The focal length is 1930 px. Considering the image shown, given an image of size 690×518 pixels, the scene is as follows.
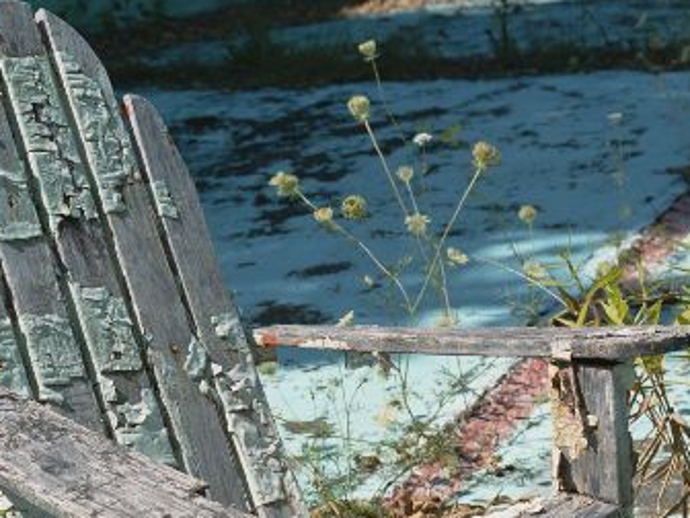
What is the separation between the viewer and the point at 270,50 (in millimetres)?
8947

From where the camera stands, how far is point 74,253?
3.39m

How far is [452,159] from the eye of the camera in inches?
269

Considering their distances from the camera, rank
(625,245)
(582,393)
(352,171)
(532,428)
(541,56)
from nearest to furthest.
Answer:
(582,393) → (532,428) → (625,245) → (352,171) → (541,56)

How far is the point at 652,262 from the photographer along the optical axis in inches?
216

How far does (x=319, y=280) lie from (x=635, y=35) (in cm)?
410

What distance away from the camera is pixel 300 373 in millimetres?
4922

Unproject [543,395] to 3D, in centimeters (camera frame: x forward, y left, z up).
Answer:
(468, -48, -33)

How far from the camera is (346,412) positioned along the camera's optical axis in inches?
172

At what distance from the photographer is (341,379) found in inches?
191

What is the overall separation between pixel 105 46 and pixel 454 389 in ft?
19.4

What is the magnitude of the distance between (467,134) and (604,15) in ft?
11.2

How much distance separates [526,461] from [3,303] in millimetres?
1460

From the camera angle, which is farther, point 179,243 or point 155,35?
point 155,35

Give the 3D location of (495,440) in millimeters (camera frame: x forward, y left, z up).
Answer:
(4395, -342, -413)

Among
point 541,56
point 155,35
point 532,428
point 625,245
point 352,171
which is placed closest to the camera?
point 532,428

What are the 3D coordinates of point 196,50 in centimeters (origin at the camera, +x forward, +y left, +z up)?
(969, 75, 104)

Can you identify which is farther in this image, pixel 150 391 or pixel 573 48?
pixel 573 48

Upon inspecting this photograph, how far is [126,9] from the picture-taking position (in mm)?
10705

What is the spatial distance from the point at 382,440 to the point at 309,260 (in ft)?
4.90

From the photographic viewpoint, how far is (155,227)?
350 cm

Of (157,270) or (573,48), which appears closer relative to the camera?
(157,270)

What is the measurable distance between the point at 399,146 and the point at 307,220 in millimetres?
851
